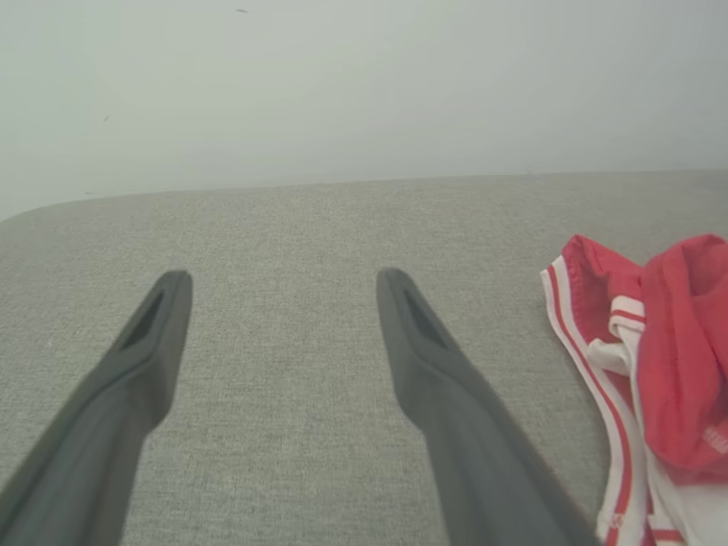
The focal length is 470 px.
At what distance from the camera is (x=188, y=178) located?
0.655m

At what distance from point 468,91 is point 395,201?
0.264m

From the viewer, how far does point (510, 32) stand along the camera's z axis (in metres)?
0.573

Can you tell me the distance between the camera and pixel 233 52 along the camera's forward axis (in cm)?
56.4

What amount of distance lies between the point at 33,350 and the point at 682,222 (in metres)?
0.479

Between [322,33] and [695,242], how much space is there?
47.5 cm

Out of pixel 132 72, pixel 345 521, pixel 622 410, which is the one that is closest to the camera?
pixel 345 521

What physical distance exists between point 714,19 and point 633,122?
0.140 meters

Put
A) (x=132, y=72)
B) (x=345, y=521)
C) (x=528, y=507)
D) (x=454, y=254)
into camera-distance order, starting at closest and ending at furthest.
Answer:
(x=528, y=507) → (x=345, y=521) → (x=454, y=254) → (x=132, y=72)

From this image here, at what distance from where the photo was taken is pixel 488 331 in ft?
0.932

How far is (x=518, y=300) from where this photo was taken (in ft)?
1.004

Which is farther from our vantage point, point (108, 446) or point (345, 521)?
point (345, 521)

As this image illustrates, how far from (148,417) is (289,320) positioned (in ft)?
0.701

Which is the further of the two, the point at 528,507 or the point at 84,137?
the point at 84,137

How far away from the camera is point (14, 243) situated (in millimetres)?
398

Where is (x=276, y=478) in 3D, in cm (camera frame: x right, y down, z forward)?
(-3.9, 9.3, 21.1)

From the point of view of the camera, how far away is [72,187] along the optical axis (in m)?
0.658

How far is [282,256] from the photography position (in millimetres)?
354

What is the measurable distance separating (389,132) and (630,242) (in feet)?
1.171

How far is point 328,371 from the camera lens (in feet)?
0.851

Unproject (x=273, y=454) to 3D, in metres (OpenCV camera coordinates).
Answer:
(-0.042, 0.085, 0.220)

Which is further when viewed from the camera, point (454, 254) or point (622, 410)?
point (454, 254)

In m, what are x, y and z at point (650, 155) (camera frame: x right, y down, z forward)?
(0.390, -0.161, 0.674)
